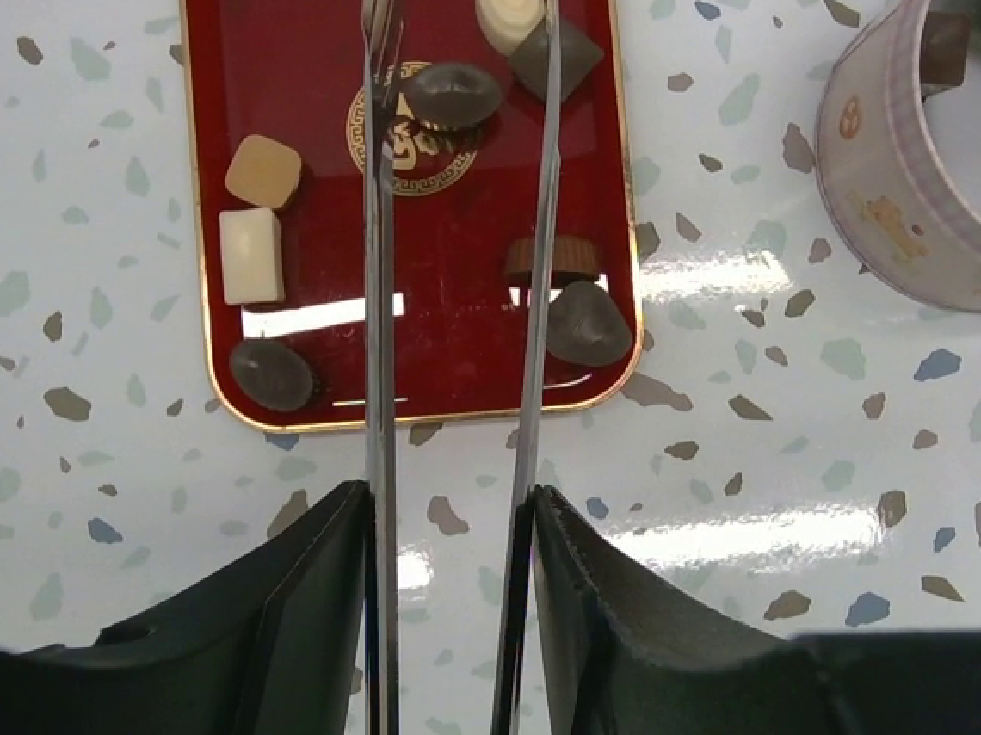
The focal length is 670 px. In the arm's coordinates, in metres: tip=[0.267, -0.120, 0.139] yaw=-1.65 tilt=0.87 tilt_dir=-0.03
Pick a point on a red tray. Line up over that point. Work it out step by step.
Red tray: at (274, 49)
Spot straight below the gripper: (479, 455)
Offset right in the image: about -0.085 m
Offset up in the image: about 0.168 m
Image right, in the arm's axes = (cos(yaw), sin(yaw)) = (cos(-1.65), sin(-1.65)) = (-0.079, -0.997)
Image up, in the arm's axes = (-sin(yaw), cos(yaw)) = (0.997, -0.079)
Move = offset right * image right + offset up * image up = -0.085 * (-0.079, -0.997) + 0.168 * (0.997, -0.079) = (0.174, 0.071) m
Target = tip + move = (0.267, -0.120) + (0.174, 0.071) = (0.441, -0.049) m
Distance to move = sqrt(0.174^2 + 0.071^2) = 0.188 m
Lined up before moving (within 0.02 m)? 0.188 >= 0.02, so no
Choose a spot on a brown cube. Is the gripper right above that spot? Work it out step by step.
Brown cube: at (265, 169)
Spot straight below the gripper: (479, 455)
Offset right in the image: about -0.083 m
Offset up in the image: about 0.114 m
Image right, in the arm's axes = (cos(yaw), sin(yaw)) = (cos(-1.65), sin(-1.65)) = (-0.079, -0.997)
Image up, in the arm's axes = (-sin(yaw), cos(yaw)) = (0.997, -0.079)
Move = offset right * image right + offset up * image up = -0.083 * (-0.079, -0.997) + 0.114 * (0.997, -0.079) = (0.120, 0.074) m
Target = tip + move = (0.267, -0.120) + (0.120, 0.074) = (0.387, -0.046) m
Distance to move = sqrt(0.120^2 + 0.074^2) = 0.141 m
Lined up (within 0.02 m)? 0.141 >= 0.02, so no
